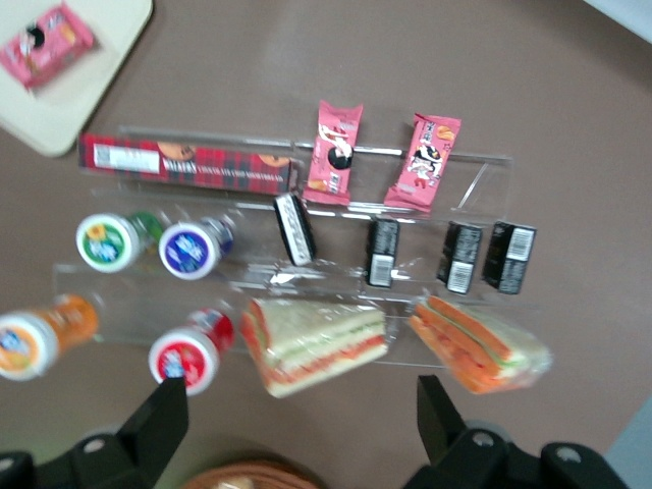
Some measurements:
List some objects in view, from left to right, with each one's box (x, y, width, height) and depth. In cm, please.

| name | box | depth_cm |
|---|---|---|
| pink snack packet | [0, 3, 95, 87] | 48.8 |
| white tray | [0, 0, 153, 157] | 53.1 |
| white-capped plastic bottle | [0, 294, 99, 87] | 33.5 |
| white-capped plastic bottle | [76, 212, 87, 61] | 38.2 |
| red plaid cookie box | [78, 133, 218, 62] | 42.8 |
| white-capped plastic bottle | [149, 309, 85, 86] | 33.4 |
| white-capped plastic bottle | [159, 218, 74, 62] | 38.2 |
| wrapped sandwich | [240, 298, 147, 99] | 32.0 |
| pink snack packet | [303, 101, 60, 104] | 47.2 |
| small black box | [366, 218, 33, 69] | 40.6 |
| pink snack packet | [384, 114, 77, 99] | 46.4 |
| wrapped sandwich | [410, 296, 142, 97] | 32.1 |
| small black box | [437, 221, 45, 73] | 40.4 |
| small black box | [482, 221, 54, 73] | 40.6 |

